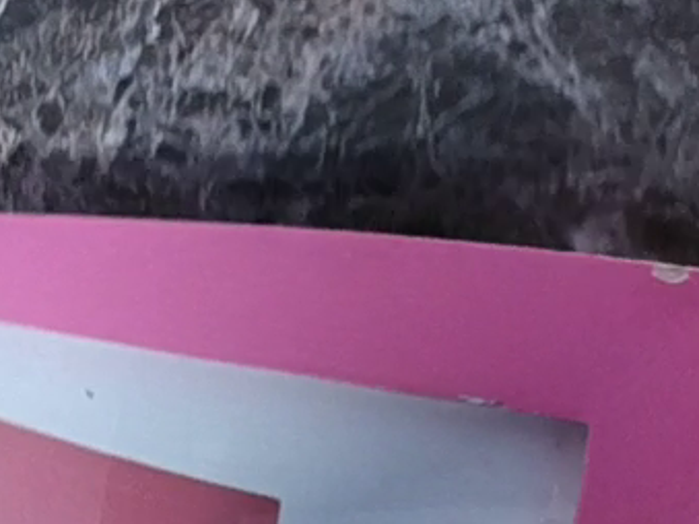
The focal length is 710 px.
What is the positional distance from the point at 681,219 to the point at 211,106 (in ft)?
0.287

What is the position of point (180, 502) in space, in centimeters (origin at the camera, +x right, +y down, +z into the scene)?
(-2.9, 4.0, 11.3)

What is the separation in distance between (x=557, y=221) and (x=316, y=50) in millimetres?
55

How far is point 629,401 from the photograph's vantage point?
0.078m

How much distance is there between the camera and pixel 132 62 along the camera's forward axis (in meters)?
0.144

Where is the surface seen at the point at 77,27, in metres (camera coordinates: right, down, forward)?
(-0.064, -0.056, 0.154)

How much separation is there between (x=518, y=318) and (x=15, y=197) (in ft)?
0.398

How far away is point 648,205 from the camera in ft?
0.331

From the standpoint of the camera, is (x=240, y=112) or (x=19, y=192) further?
(x=19, y=192)

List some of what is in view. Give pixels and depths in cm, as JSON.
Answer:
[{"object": "dark marbled bench", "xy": [487, 13], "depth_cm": 11.6}]

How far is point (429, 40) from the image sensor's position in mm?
119

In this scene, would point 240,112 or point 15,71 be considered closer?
point 240,112

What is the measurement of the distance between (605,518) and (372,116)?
76 mm

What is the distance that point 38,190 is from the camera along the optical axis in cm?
14.9

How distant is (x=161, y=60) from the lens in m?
0.141

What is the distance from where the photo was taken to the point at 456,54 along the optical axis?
11.7cm

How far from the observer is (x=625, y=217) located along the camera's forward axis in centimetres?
10.2
